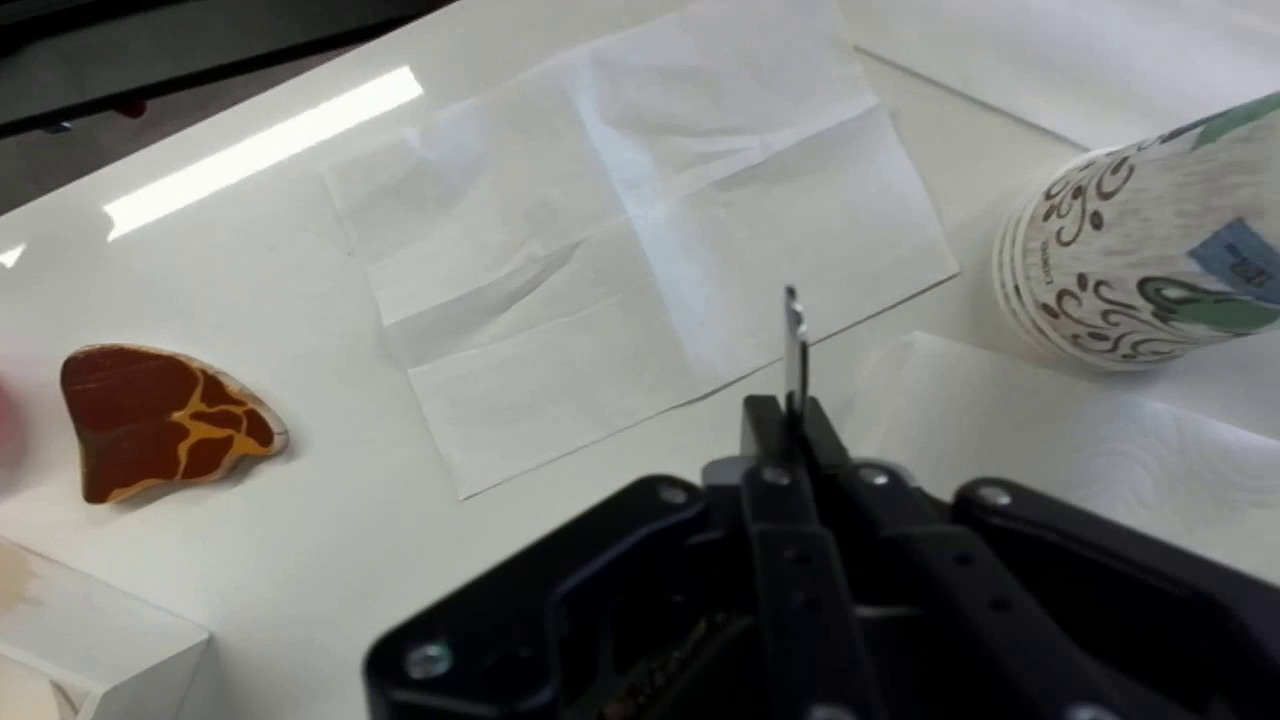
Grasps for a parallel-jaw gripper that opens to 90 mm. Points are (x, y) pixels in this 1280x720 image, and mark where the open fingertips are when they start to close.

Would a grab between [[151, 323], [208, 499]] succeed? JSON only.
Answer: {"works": true}

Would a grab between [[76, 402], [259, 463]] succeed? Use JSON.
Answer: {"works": false, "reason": "too_narrow"}

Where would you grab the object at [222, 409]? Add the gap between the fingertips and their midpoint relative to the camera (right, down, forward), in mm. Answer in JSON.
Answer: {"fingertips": [[163, 317], [200, 508]], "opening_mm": 83, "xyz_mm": [-196, 21, 311]}

